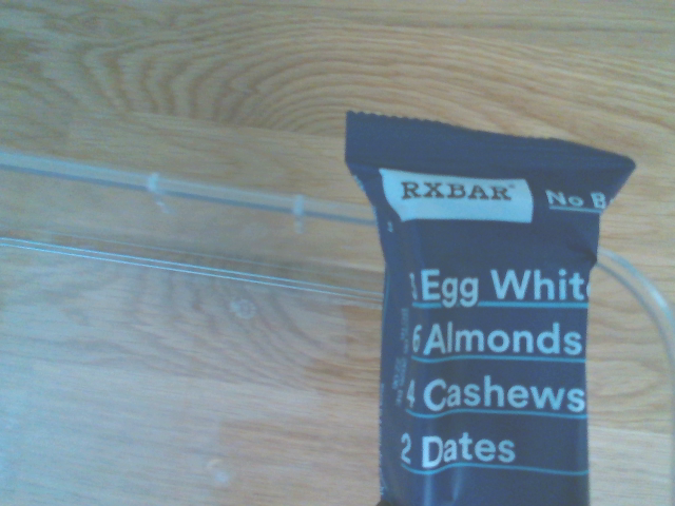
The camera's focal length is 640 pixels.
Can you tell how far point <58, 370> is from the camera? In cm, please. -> roughly 25.8cm
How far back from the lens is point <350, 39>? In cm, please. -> roughly 28.1cm
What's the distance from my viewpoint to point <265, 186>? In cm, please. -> roughly 27.1cm
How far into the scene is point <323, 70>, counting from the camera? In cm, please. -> roughly 27.9cm
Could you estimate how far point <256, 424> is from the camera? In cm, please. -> roughly 25.6cm
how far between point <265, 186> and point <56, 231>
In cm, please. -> roughly 8.8cm
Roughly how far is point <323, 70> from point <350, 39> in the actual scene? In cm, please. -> roughly 1.8cm
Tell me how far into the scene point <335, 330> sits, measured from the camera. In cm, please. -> roughly 26.2cm
